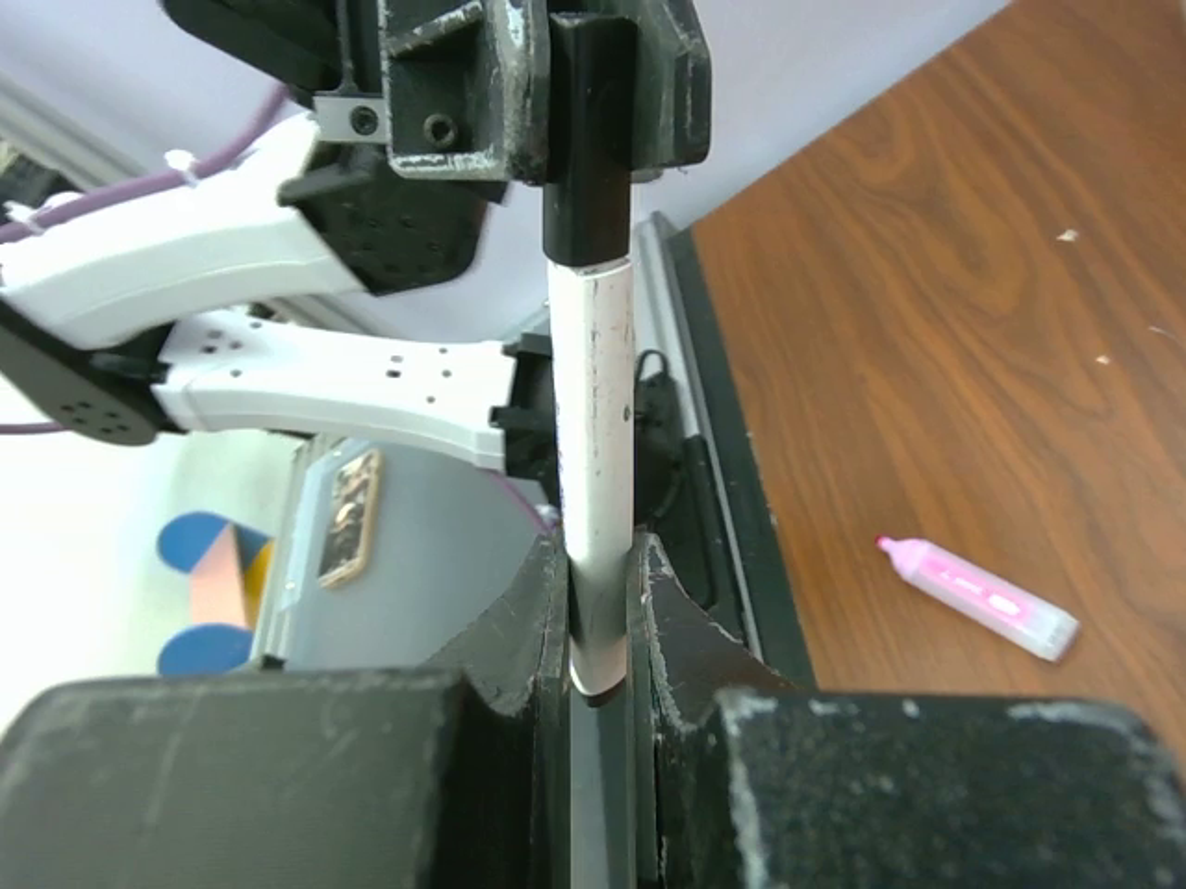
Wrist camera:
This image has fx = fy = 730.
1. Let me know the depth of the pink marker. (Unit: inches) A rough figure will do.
13 inches
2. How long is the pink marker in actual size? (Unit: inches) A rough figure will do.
4 inches
